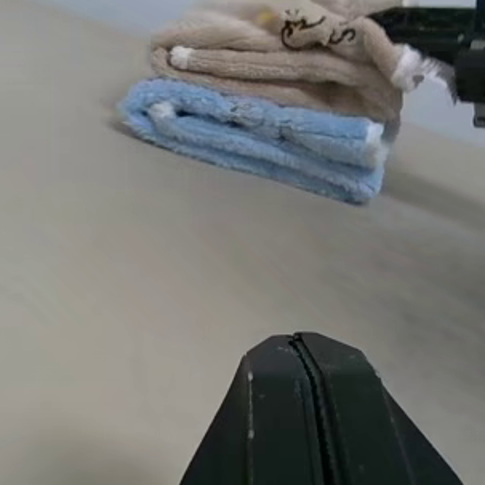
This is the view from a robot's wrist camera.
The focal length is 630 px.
Operator: Looking through the camera, how would the light blue cloth at x=320, y=152 have to move, left/right, up/down and forward/back, to end up at the towel at x=288, y=40? [centimetres]
Robot: Left: 1.9 centimetres, up: 6.3 centimetres, back: 0.7 centimetres
Operator: Does the light blue cloth at x=320, y=152 have a width larger than 2 centimetres?
Robot: Yep
